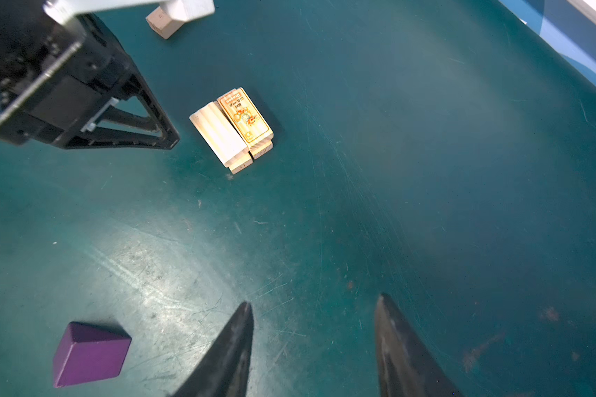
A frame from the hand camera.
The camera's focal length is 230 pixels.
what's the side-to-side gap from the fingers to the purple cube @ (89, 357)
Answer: Best guess: 17.2 centimetres to the left.
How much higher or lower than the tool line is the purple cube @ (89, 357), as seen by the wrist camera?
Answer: Shift 11.9 centimetres down to line up.
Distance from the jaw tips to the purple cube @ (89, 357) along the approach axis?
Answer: Approximately 4.8 centimetres.
